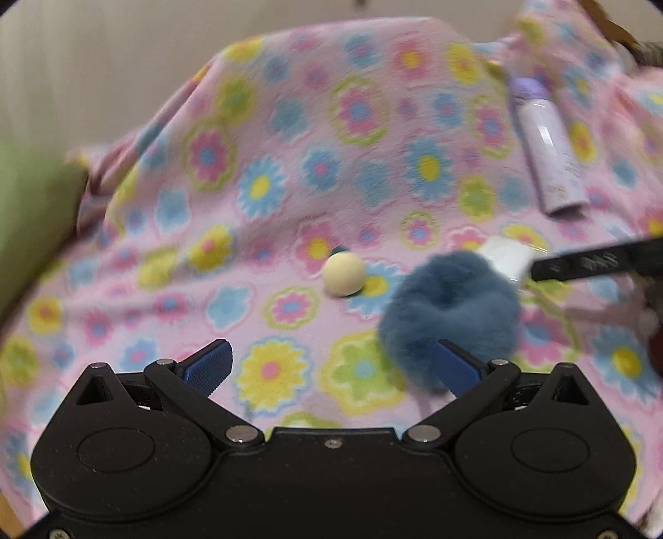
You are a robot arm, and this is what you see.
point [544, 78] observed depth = 29.9 cm
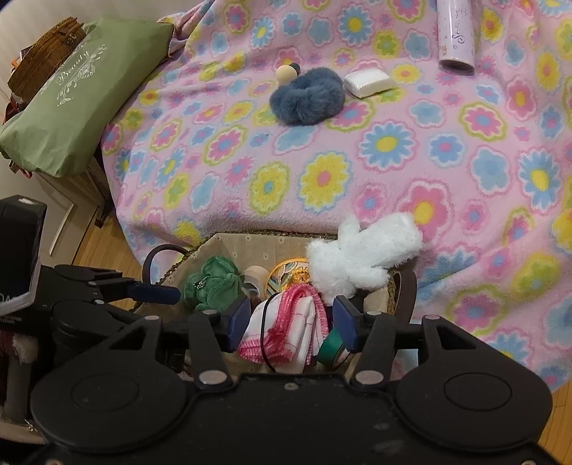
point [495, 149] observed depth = 22.3 cm
